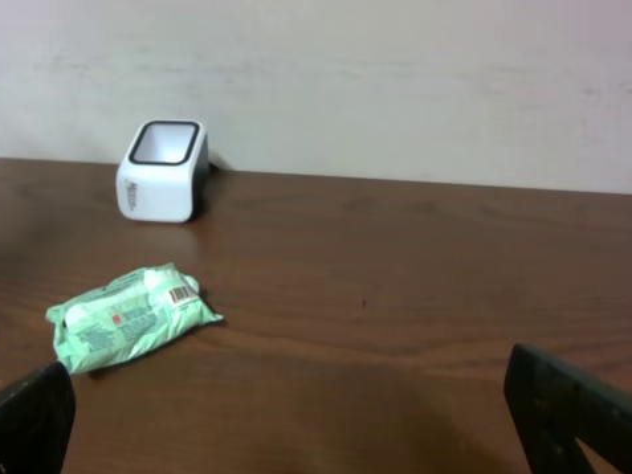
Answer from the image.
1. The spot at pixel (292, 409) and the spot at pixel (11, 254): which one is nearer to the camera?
spot at pixel (292, 409)
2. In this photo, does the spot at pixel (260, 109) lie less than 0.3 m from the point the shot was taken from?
no
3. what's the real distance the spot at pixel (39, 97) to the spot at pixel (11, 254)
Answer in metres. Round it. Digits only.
0.29
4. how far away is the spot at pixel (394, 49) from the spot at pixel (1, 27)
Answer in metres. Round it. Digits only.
0.52
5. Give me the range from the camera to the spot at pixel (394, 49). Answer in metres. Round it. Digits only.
0.52
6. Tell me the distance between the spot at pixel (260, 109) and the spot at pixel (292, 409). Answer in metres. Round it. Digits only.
0.41
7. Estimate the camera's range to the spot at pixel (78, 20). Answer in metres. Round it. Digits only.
0.53
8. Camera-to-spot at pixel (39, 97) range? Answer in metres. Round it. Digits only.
0.59
